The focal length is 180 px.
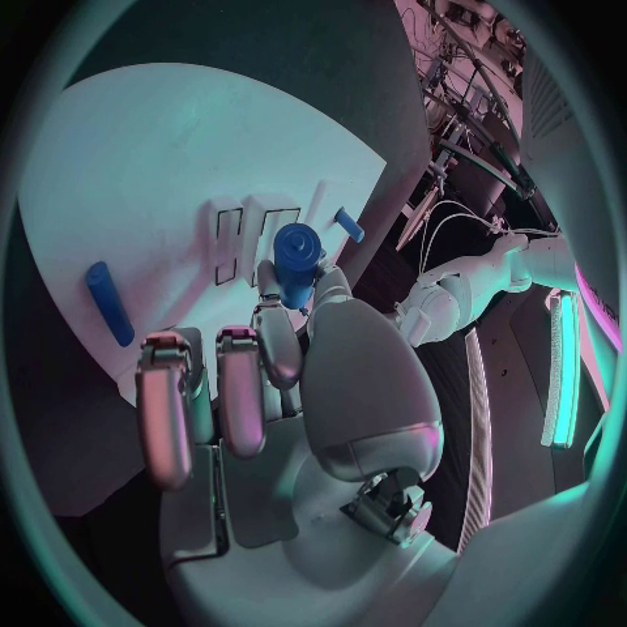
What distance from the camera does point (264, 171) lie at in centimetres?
10.8

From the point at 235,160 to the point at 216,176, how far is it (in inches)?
0.58

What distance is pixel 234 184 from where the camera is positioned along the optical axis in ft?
0.32

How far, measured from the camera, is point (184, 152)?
2.43 inches

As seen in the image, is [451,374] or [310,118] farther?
[451,374]

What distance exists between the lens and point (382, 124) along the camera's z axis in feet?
0.53

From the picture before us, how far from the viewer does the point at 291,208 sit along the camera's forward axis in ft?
0.42

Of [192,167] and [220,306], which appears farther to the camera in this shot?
[220,306]

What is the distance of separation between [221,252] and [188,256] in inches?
0.94

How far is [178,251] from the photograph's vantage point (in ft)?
0.31

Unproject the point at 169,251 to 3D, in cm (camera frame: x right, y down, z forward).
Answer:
(-8.9, -3.1, 8.8)

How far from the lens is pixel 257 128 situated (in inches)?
3.24

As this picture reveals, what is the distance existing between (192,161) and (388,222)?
592mm

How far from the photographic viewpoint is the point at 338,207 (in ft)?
0.70

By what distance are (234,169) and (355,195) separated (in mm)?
194

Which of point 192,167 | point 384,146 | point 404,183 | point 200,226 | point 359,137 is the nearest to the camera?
point 192,167

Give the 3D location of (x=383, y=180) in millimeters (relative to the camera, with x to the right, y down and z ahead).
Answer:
(141, -200, 280)
